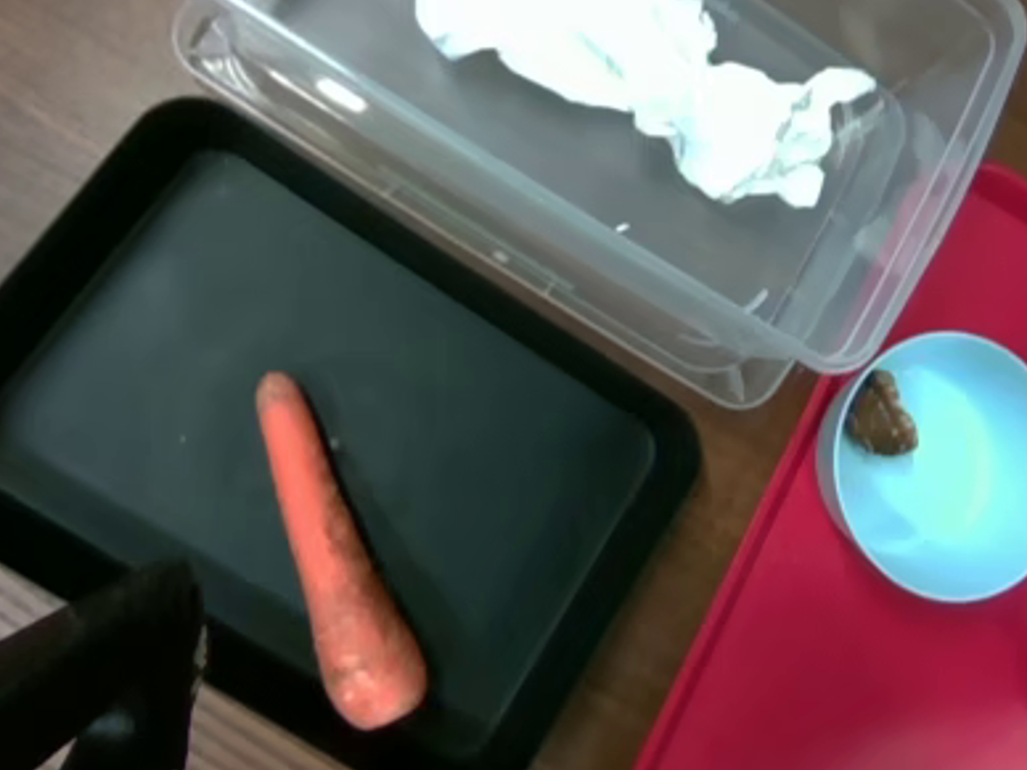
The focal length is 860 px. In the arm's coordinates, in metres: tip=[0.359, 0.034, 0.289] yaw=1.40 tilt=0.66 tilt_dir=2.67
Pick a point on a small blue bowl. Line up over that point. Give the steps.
Small blue bowl: at (948, 509)
Where the gripper would land: (476, 483)
Error right in the image ≈ 0.234 m
Error up in the image ≈ -0.012 m
Image right, in the arm's axes = (cos(yaw), sin(yaw)) = (cos(1.40), sin(1.40)) = (0.170, 0.985)
Image up, in the arm's axes = (-sin(yaw), cos(yaw)) = (-0.985, 0.170)
Move = error right · image right + error up · image up = 0.234 · (0.170, 0.985) + (-0.012) · (-0.985, 0.170) = (0.052, 0.228) m
New position = tip + move = (0.359, 0.034) + (0.052, 0.228) = (0.411, 0.262) m
Distance to move = √(0.052² + 0.228²) = 0.234 m
Lined up to begin with (within 0.02 m)? 0.234 ≥ 0.02, so no
